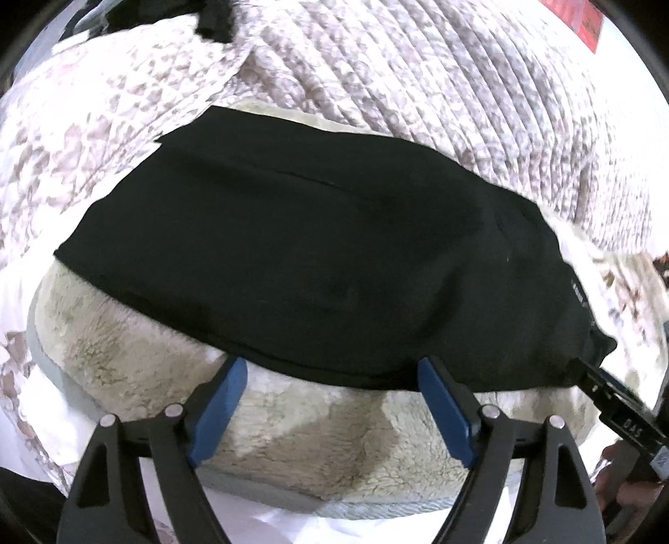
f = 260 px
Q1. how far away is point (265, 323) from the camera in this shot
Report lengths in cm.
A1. approximately 13.0 centimeters

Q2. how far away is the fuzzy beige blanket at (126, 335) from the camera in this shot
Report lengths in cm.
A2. approximately 10.0 centimeters

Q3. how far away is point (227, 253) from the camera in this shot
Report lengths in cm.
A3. approximately 14.8 centimeters

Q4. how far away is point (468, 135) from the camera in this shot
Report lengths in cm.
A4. approximately 39.0 centimeters

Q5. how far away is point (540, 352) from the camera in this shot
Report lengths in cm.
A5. approximately 16.1 centimeters

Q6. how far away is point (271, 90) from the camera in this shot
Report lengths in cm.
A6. approximately 36.3 centimeters

